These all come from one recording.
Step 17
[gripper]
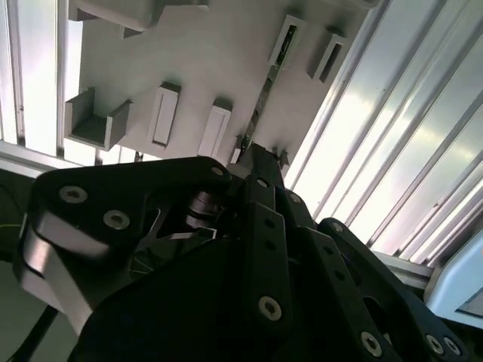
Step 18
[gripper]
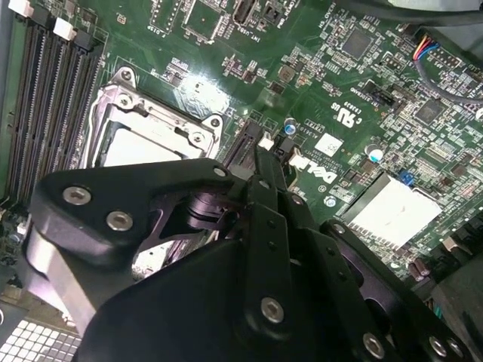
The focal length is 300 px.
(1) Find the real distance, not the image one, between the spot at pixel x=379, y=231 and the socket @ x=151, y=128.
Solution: That's roughly 164 millimetres.
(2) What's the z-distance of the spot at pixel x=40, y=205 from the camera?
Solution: 68 millimetres from the camera.
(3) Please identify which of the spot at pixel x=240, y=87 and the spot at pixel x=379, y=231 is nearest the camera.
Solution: The spot at pixel x=240, y=87 is closer.
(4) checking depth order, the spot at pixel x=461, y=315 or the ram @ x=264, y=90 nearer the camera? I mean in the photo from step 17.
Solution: The ram @ x=264, y=90 is closest.
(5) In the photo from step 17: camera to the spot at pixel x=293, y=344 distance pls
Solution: 67 millimetres from the camera.
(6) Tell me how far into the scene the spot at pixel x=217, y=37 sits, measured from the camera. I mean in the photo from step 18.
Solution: The camera is 154 millimetres from the spot at pixel x=217, y=37.
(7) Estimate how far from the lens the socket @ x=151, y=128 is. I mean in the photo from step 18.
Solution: Close to 176 millimetres.
